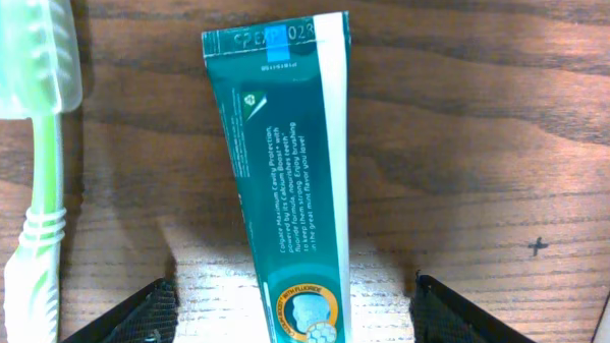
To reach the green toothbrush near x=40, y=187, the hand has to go left.
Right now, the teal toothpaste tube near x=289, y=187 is 3.9 centimeters from the gripper tips.
